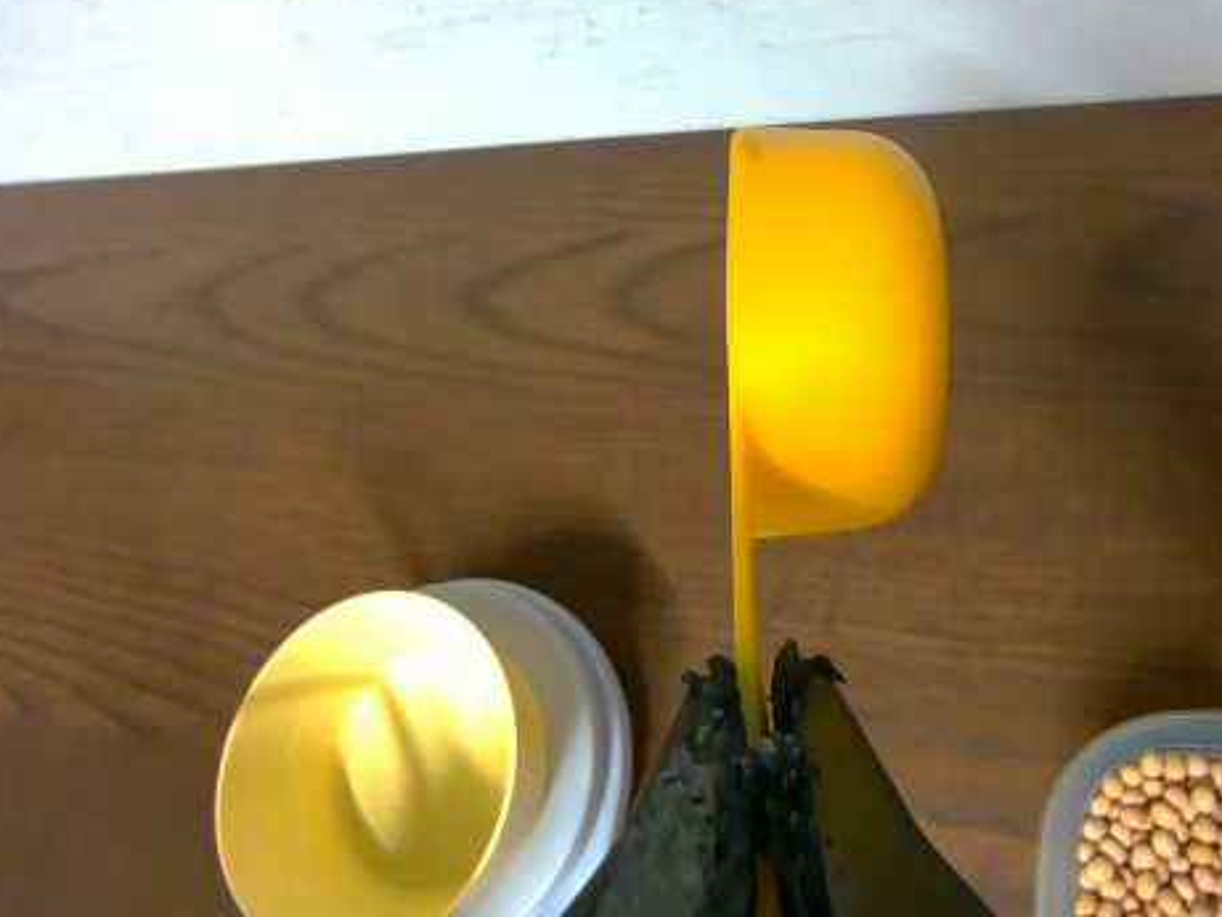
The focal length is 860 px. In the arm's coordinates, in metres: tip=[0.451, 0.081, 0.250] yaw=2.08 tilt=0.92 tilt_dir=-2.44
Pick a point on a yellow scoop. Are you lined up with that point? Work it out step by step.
Yellow scoop: at (878, 324)
Going straight down, the gripper lands at: (906, 832)
Gap right in the image ≈ 0.020 m (as if seen from straight overhead; perspective puts the point's pixel left of the landing spot)
Gap up in the image ≈ 0.048 m
Image right, in the arm's axes = (cos(yaw), sin(yaw)) = (cos(2.08), sin(2.08)) = (-0.487, 0.873)
Image up, in the arm's axes = (-sin(yaw), cos(yaw)) = (-0.873, -0.487)
Move = gap right × image right + gap up × image up = 0.020 × (-0.487, 0.873) + 0.048 × (-0.873, -0.487) = (-0.052, -0.006) m
Goal = tip + move = (0.451, 0.081) + (-0.052, -0.006) = (0.399, 0.075) m
Distance to move = √((-0.052)² + (-0.006)²) = 0.052 m
Lined up (within 0.02 m)? 0.052 ≥ 0.02, so no
